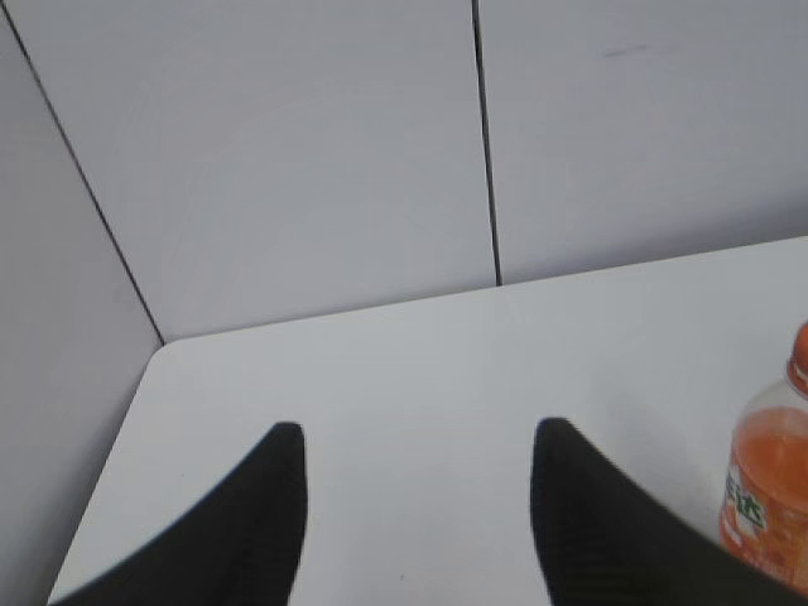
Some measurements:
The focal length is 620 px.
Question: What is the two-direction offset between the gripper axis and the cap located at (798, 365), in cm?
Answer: right 15.9 and down 4.9

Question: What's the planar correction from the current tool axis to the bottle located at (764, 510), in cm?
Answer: right 15.7 and down 11.9

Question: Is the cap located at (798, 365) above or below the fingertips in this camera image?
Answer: above

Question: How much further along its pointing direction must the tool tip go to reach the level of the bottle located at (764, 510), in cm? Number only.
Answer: 12.6

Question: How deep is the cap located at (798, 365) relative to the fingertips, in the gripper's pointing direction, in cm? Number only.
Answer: 13.1

